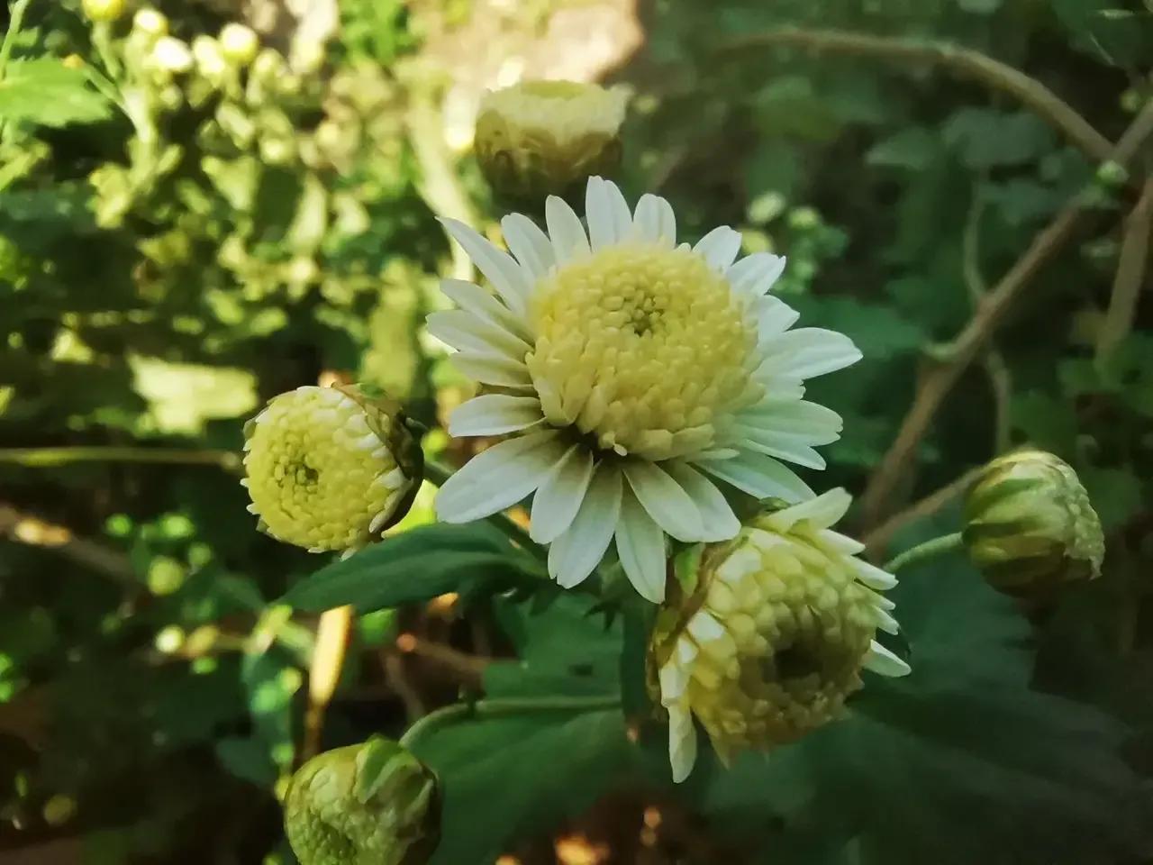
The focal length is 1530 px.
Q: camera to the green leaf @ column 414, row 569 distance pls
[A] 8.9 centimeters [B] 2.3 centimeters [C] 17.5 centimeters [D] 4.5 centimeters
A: [C] 17.5 centimeters
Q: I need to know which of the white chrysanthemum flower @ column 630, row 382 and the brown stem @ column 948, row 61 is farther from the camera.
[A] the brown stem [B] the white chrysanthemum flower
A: [A] the brown stem
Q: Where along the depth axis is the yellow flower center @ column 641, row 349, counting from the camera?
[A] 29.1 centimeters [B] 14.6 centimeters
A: [B] 14.6 centimeters
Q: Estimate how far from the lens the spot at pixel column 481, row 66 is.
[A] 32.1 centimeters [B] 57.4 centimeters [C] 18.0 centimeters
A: [A] 32.1 centimeters
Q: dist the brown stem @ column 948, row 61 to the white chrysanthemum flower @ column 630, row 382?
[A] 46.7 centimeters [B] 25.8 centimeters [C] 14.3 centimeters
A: [C] 14.3 centimeters
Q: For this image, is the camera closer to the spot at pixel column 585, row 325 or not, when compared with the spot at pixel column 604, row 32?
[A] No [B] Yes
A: [B] Yes
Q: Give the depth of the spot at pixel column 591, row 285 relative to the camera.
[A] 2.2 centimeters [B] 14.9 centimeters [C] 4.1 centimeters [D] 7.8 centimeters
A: [B] 14.9 centimeters
